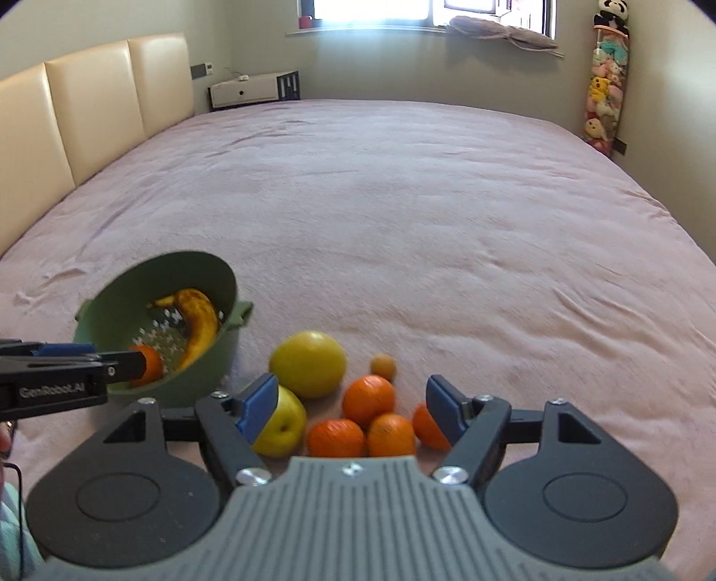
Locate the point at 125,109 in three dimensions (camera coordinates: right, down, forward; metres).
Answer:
(-0.965, -0.812, 0.997)

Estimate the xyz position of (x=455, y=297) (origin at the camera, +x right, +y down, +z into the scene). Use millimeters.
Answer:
(123, -4, 394)

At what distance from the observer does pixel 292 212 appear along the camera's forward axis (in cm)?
57.3

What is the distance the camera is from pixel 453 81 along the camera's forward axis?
181.6 centimetres

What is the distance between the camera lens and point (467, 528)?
43mm

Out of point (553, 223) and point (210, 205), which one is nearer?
point (553, 223)

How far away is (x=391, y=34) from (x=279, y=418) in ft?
7.686

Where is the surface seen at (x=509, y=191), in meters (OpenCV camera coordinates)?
(0.325, -0.229, 0.621)

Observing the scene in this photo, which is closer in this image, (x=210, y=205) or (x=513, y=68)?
(x=210, y=205)

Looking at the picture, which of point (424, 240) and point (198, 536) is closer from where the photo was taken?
point (198, 536)

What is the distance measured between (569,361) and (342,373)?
0.249m

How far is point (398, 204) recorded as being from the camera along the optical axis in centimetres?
57.7

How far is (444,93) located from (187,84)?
1.604m

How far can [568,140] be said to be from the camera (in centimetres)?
103.4

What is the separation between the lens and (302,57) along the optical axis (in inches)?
72.14

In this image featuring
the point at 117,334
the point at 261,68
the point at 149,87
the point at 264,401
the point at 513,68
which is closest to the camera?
the point at 264,401

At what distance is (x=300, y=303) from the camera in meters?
0.401

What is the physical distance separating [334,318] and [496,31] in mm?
2191

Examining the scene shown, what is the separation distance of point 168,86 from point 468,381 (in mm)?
1789

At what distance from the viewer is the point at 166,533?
3.8cm

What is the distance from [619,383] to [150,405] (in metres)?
0.416

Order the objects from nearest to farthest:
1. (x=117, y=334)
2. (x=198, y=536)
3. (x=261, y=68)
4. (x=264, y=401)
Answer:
(x=198, y=536), (x=264, y=401), (x=117, y=334), (x=261, y=68)

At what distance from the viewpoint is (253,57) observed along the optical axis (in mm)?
1837
